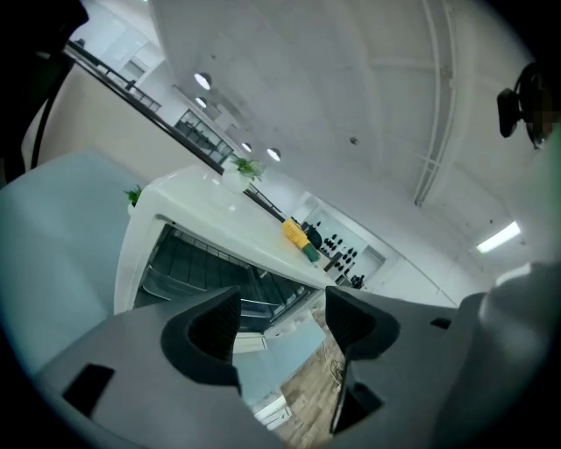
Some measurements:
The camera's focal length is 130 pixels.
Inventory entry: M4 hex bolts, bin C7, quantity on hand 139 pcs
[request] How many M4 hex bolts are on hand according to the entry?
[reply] 139 pcs
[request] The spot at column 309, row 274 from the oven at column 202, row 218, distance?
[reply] Measured in 3D, the distance from the spot at column 309, row 274 to the oven at column 202, row 218 is 19 centimeters.
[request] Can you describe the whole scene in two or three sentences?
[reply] The camera is tilted, with a gray and black gripper in the foreground and a white appliance with a dark, racked interior beyond it. A green plant in a white pot and a yellow and green item sit on top of the appliance. Around it are light blue surfaces, a wood-look floor and a high white ceiling with lights.
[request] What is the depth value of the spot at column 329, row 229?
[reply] The distance between the camera and the spot at column 329, row 229 comes out to 532 centimeters.
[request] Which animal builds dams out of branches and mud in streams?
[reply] Beavers build dams from branches and mud.
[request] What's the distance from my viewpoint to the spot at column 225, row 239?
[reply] The distance from the camera to the spot at column 225, row 239 is 12 centimeters.
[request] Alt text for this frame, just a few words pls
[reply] Tilted gripper view of a white appliance
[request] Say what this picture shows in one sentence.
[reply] A tilted fisheye view past dark gripper fingers toward a white appliance with an open front and wire racks, in a large white room.
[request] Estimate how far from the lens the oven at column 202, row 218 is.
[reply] Along the camera's viewing axis, the oven at column 202, row 218 is 10 centimeters out.
